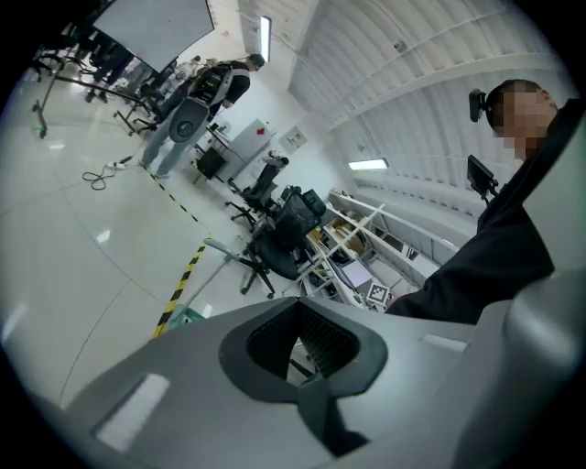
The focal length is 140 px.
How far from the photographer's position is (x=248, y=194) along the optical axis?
6.721 feet

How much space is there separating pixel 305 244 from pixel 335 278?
154.3 cm

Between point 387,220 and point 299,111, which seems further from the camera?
point 299,111

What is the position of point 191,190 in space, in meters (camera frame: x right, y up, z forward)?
(-1.385, 0.546, 1.579)

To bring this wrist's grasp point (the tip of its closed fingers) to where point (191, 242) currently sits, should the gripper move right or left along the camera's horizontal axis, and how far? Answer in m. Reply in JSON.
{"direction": "left", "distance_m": 0.925}

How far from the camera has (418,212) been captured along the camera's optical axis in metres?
2.079

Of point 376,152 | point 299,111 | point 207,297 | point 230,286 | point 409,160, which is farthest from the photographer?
point 299,111

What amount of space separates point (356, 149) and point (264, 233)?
10.420ft

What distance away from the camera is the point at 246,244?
1895 mm

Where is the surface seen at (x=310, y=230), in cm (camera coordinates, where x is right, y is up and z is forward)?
(19.8, 1.3, 167.2)

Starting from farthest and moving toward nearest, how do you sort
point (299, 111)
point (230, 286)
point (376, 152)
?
1. point (299, 111)
2. point (376, 152)
3. point (230, 286)

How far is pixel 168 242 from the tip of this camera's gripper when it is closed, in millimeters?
1229

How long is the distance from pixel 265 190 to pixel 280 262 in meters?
1.259

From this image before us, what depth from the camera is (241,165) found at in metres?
2.812

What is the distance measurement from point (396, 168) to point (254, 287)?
10.746 feet

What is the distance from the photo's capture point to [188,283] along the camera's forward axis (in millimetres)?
791

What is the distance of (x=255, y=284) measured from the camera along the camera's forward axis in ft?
4.634

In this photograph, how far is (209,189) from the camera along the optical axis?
207.2 centimetres

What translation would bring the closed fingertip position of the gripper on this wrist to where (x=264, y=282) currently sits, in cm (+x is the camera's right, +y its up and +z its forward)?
(-37.0, -55.7, 146.1)

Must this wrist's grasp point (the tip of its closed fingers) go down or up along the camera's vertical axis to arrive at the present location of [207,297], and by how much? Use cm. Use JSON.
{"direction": "down", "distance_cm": 42.2}

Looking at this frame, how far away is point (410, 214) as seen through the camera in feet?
7.363

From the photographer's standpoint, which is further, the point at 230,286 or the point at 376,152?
the point at 376,152

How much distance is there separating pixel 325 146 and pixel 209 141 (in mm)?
2994

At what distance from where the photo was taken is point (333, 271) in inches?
49.33

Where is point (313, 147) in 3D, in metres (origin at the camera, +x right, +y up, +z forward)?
(0.504, 2.216, 3.328)

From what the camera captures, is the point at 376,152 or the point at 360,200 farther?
the point at 360,200

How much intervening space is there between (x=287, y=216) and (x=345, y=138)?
2992 millimetres
